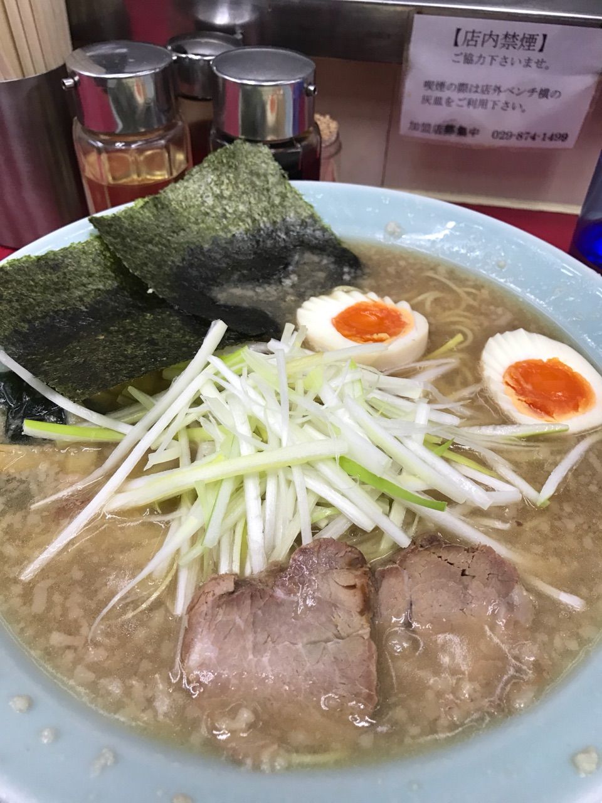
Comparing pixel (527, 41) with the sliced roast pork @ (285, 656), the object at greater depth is pixel (527, 41).
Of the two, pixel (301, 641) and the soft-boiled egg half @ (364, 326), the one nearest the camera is pixel (301, 641).
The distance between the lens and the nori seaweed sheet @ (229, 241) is 351 mm.
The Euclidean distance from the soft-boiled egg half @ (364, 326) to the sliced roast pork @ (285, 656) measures 147 mm.
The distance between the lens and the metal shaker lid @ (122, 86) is 318 mm.
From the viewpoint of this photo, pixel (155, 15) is 381 mm away.
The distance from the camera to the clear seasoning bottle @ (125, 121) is 330 mm.
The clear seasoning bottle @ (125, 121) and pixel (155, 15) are 87 mm apart.
